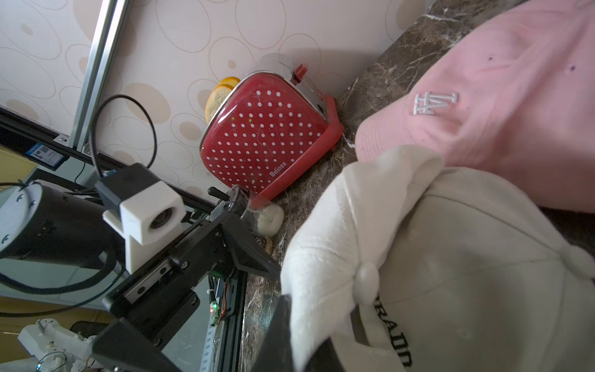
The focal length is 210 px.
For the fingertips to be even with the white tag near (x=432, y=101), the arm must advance 173mm.
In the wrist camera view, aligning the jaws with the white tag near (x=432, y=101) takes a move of 142mm right and 63mm up.
